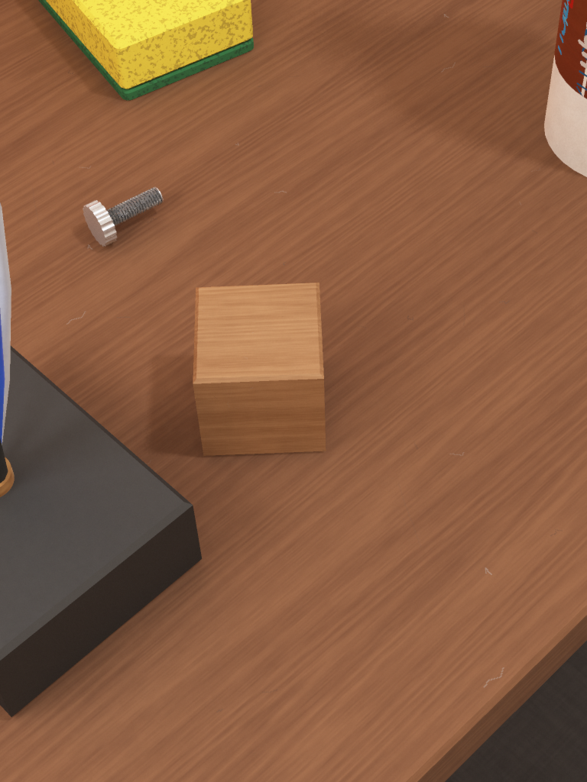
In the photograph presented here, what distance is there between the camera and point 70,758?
0.427 metres

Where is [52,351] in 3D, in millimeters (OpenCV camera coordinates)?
(-97, -16, 534)

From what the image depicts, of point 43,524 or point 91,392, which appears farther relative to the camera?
point 91,392

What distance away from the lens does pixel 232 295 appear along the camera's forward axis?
1.599 ft

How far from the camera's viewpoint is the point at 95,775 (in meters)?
0.423

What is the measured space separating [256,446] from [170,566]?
6.2cm

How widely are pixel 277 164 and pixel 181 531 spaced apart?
0.215m

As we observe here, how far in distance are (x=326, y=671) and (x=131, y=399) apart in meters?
0.139

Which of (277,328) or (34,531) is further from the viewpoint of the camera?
(277,328)

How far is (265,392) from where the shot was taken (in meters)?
0.468

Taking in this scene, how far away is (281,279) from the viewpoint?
554mm

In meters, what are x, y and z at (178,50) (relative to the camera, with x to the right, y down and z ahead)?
(-0.054, -0.160, 0.623)

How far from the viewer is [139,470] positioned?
1.473ft

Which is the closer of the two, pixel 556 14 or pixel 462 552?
pixel 462 552

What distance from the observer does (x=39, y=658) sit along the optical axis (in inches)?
16.75

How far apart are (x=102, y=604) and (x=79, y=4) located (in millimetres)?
318

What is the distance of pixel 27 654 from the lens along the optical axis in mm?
419
